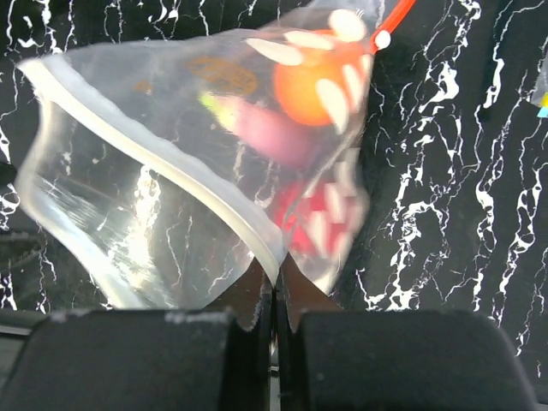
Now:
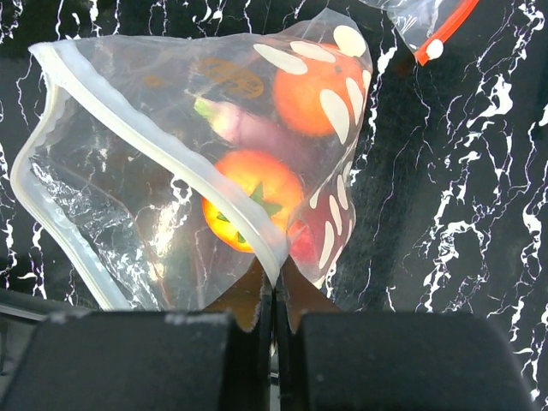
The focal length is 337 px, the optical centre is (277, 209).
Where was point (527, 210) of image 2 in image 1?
[479, 187]
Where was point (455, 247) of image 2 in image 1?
[417, 226]
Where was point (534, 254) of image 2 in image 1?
[489, 228]
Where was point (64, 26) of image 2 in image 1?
[16, 29]
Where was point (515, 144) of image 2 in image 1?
[464, 126]
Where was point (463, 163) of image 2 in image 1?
[418, 147]
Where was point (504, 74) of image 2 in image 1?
[449, 61]
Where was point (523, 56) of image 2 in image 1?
[465, 44]
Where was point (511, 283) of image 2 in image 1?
[470, 257]
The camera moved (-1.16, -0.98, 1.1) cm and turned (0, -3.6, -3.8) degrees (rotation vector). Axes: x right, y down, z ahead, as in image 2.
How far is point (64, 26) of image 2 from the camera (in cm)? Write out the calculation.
Same point in image 1: (16, 29)
Lens distortion: small
With the camera's turn undone = (16, 29) rotated by (0, 3.6, 3.8) degrees = (60, 21)
Disparity in y = 21 - 26 = -5 px, too small to triangulate
Depth by eye ≈ 34.2 cm
